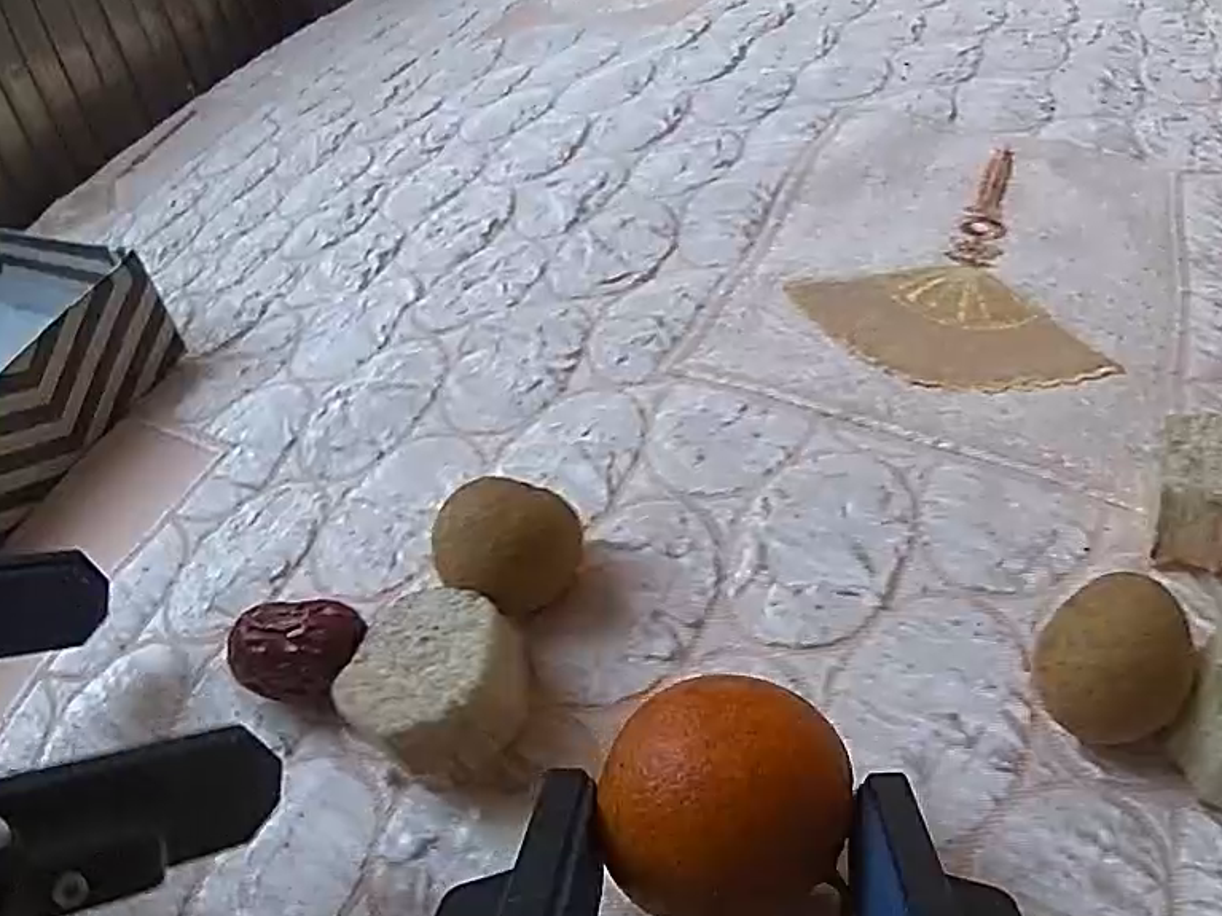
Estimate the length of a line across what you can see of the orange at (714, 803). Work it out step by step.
Actual size ≈ 3.0 cm
Edge pixels: (597, 798), (853, 809)
Apparent size = sqrt((853 - 597)^2 + (809 - 798)^2) = 256 px
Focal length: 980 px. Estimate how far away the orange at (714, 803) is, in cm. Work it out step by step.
Depth = focal length * actual size / apparent size = 980 * 3.0 / 256 = 11.5 cm
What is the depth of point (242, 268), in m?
0.275
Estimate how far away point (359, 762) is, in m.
0.154
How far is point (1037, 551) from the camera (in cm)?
16.0
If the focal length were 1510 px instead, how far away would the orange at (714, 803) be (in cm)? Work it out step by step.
Depth = focal length * actual size / apparent size = 1510 * 3.0 / 256 = 17.7 cm
